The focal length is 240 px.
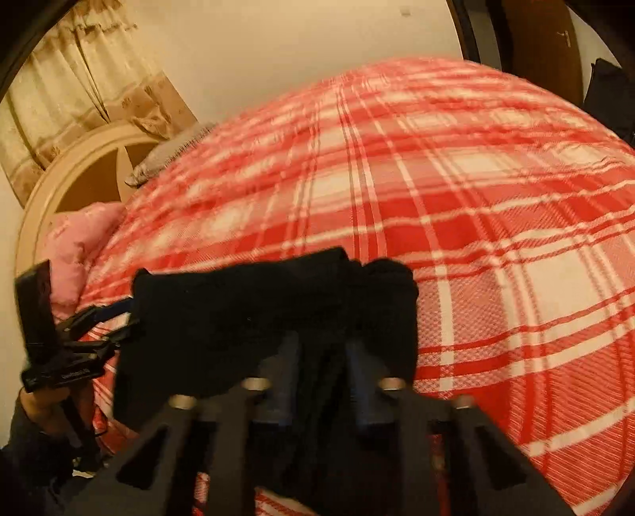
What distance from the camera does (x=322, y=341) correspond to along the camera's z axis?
4.75 inches

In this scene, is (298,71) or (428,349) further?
(298,71)

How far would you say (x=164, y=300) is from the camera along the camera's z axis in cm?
19.5

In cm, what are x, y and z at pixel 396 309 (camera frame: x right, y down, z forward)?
(4.2, 2.0, 12.7)

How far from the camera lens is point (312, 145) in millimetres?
374

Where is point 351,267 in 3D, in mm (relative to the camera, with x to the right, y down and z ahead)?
(18, -3, 140)

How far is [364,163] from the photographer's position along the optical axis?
10.48 inches

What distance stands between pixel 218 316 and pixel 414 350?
12.8cm

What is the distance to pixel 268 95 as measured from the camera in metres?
1.73

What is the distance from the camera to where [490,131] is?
0.23 metres

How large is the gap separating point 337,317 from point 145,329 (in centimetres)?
18.0

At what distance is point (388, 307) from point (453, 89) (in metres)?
0.56

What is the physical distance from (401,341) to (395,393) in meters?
0.05

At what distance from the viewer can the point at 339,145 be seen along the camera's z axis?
0.33 metres

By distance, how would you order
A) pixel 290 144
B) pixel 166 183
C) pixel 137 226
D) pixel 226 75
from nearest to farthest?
pixel 290 144
pixel 137 226
pixel 166 183
pixel 226 75

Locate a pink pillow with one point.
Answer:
[79,246]

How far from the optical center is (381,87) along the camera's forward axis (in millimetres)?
507

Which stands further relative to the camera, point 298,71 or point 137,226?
point 298,71
